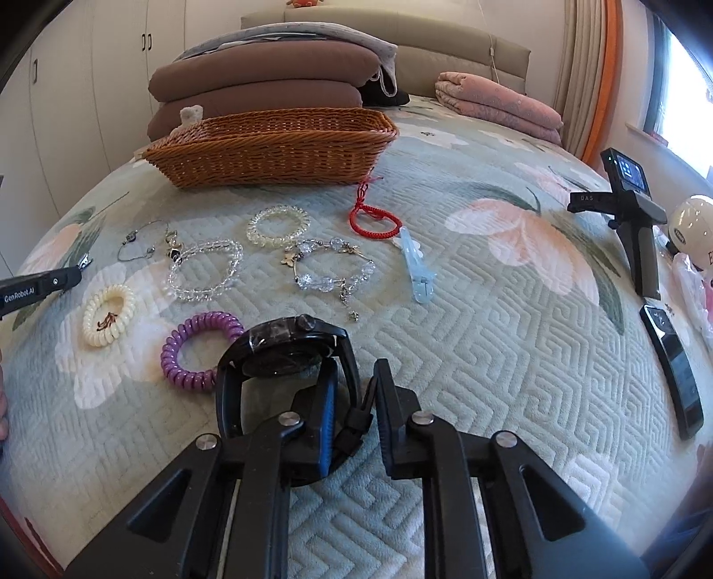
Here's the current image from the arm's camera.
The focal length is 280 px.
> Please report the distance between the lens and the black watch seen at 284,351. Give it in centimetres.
about 10 cm
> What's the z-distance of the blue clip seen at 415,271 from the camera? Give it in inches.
about 7 in
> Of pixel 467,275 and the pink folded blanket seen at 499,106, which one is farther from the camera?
the pink folded blanket seen at 499,106
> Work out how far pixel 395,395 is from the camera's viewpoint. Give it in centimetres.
about 9 cm
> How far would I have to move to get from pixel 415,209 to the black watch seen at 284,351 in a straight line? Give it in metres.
about 0.20 m
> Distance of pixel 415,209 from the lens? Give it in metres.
about 0.25 m
